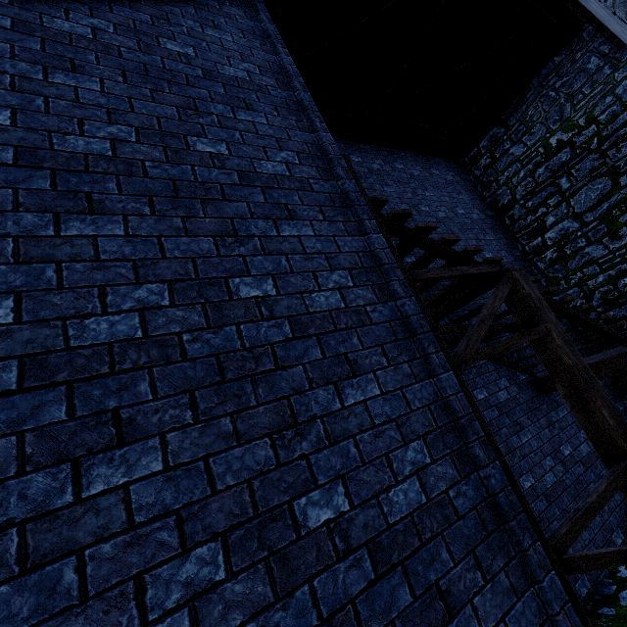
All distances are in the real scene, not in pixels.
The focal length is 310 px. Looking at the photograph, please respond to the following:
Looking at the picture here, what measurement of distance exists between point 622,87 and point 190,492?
11.0m

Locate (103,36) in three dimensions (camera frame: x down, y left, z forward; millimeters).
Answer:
(-2588, 1965, 2932)

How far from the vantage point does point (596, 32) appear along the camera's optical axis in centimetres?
725

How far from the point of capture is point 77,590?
1.29m

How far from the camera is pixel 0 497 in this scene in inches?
52.1

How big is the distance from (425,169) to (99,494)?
10026 mm

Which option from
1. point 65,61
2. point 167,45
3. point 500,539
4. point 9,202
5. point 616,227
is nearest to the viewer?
point 9,202

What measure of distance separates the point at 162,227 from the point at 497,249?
8.92 meters

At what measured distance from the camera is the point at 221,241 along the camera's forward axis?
241cm

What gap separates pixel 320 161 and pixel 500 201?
8369mm

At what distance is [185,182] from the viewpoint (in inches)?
99.7

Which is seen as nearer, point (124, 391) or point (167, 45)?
point (124, 391)

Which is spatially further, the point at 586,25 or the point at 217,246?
the point at 586,25

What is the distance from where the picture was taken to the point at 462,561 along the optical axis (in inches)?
79.9

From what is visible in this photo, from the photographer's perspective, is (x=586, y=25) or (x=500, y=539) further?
(x=586, y=25)

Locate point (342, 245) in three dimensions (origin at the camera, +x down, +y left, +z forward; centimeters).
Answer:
(-65, -27, 297)

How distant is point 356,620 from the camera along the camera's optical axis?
164cm

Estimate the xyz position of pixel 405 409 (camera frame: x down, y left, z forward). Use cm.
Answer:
(73, -70, 240)

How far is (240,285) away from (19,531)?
5.39 feet

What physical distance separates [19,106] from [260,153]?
1.79 m

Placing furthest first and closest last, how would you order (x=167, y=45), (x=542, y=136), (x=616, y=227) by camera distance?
1. (x=542, y=136)
2. (x=616, y=227)
3. (x=167, y=45)

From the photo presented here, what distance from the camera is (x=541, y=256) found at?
875cm

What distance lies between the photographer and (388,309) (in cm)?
283
